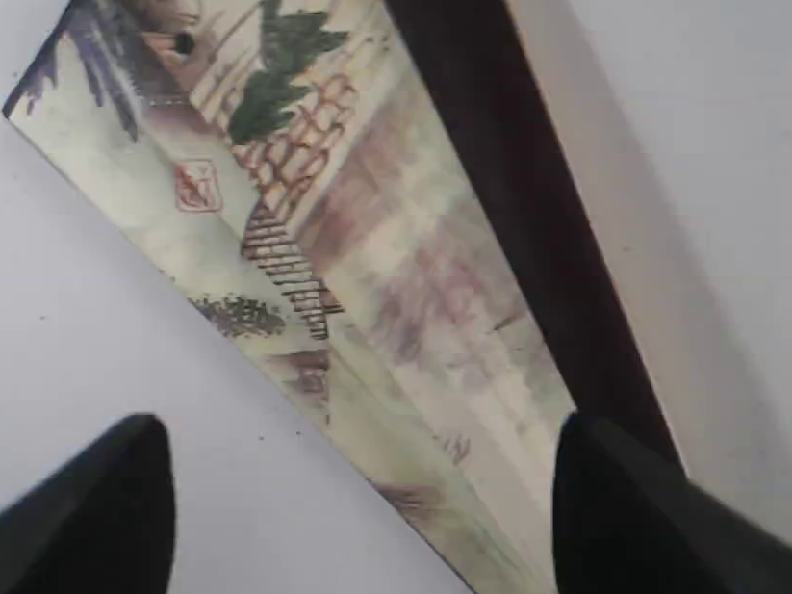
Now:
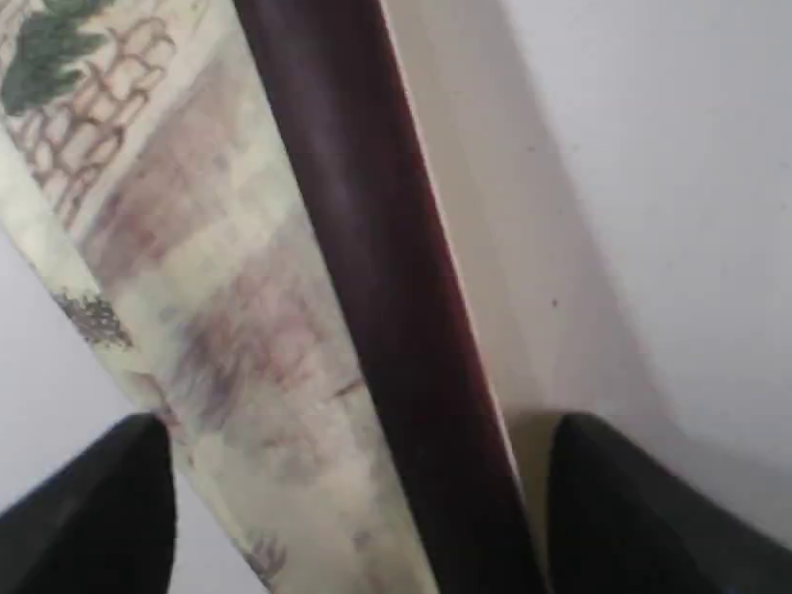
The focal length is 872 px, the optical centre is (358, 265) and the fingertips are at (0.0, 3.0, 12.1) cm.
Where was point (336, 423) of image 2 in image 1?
[496, 348]
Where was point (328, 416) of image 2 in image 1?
[490, 343]
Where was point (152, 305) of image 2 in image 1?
[355, 275]
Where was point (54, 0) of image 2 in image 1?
[271, 63]
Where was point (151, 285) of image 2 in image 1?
[354, 260]
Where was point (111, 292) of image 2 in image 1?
[319, 269]
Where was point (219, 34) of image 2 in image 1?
[390, 84]
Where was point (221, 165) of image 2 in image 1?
[397, 175]
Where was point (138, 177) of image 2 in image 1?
[340, 184]
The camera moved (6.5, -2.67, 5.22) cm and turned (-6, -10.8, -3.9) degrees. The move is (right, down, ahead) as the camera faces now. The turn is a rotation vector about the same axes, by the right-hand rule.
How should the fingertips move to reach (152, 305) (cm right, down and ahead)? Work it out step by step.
Match in image 1: (355, 275)
Lens distortion: small
Without the rotation = (355, 275) rotated by (6, 10.8, 3.9) degrees = (524, 188)
Shift in x = 524 - 152 = 372 px
Pixels from centre = 524 - 358 = 166 px
Depth = (focal length * move right - pixels from centre * move ahead) / shift = (872 * 6.5 - 166 * 5.22) / 372 = (5668 - 866.52) / 372 = 4801.48 / 372 = 12.9 cm
Right of the camera = (x - centre x) * depth / focal length = (152 - 358) * 12.9 / 872 = -3.0 cm
Down from the camera = (y - centre y) * depth / focal length = (305 - 265) * 12.9 / 872 = 0.6 cm
From the fingertips = (right, down, depth) - fingertips = (-3.0, 0.6, 12.9) - (0.0, 3.0, 12.1) = (-3.0, -2.4, 0.8) cm
Is that point where the fingertips would close? no
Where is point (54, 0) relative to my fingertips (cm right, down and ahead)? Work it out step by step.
Match in image 1: (271, 63)
Lens distortion: small
Without the rotation = (271, 63) rotated by (6, 10.8, 3.9) degrees = (453, -36)
Shift in x = 453 - 54 = 399 px
Pixels from centre = 453 - 358 = 95 px
Depth = (focal length * move right - pixels from centre * move ahead) / shift = (872 * 6.5 - 95 * 5.22) / 399 = (5668 - 495.9) / 399 = 5172.1 / 399 = 13.0 cm
Right of the camera = (x - centre x) * depth / focal length = (54 - 358) * 13.0 / 872 = -4.5 cm
Down from the camera = (y - centre y) * depth / focal length = (0 - 265) * 13.0 / 872 = -4.0 cm
From the fingertips = (right, down, depth) - fingertips = (-4.5, -4.0, 13.0) - (0.0, 3.0, 12.1) = (-4.5, -7.0, 0.9) cm
Is that point where the fingertips would close? no
